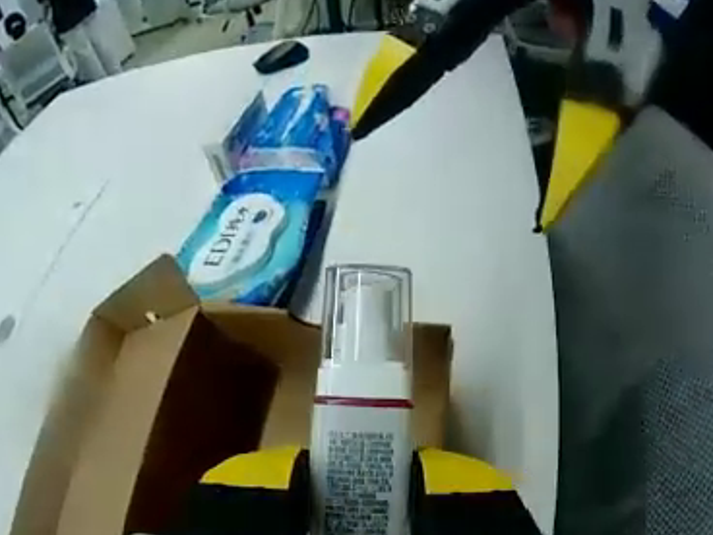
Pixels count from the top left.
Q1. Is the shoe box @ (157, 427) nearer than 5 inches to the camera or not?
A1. no

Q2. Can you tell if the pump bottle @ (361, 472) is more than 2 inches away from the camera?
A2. yes

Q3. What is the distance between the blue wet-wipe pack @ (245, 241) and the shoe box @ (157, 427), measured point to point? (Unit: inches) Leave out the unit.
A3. 7.1

